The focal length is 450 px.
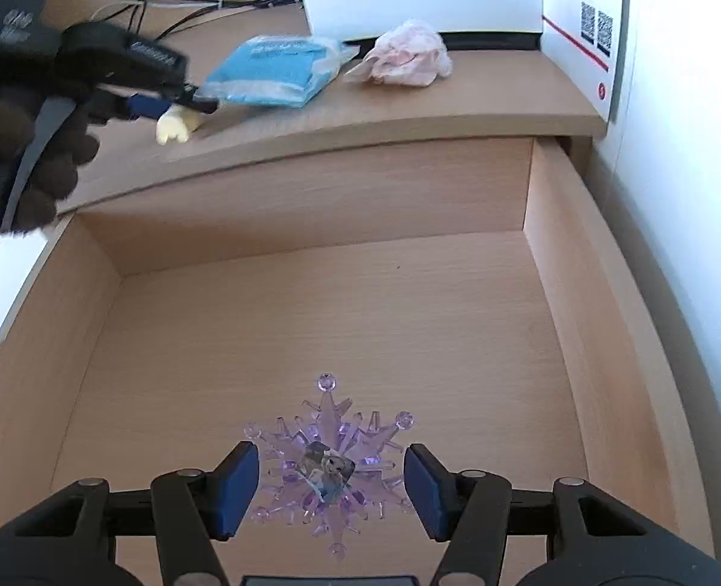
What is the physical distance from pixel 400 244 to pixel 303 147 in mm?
117

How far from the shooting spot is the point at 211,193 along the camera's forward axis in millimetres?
336

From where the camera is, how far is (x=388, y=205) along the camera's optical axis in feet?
1.149

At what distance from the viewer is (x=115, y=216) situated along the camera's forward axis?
0.342 m

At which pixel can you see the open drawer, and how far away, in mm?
[551, 194], 292 mm

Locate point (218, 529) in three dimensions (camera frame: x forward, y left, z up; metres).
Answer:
(0.081, 0.030, -0.049)

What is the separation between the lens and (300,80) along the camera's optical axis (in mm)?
292

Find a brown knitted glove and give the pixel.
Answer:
(23, 140)

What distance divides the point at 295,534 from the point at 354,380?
0.364 feet

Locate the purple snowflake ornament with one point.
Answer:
(330, 469)

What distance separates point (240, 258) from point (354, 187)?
0.125 metres

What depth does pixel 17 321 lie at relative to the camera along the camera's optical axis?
26.5 cm

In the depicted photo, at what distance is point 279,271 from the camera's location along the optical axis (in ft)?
1.229

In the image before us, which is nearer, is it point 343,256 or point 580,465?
point 580,465

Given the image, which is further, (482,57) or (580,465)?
(482,57)

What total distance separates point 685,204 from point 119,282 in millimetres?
468

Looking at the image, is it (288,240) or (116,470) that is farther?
(288,240)

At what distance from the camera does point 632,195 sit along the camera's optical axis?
0.261 meters

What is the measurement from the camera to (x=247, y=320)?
0.347 metres

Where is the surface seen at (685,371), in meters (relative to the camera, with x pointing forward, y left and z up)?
(0.218, -0.201, -0.040)
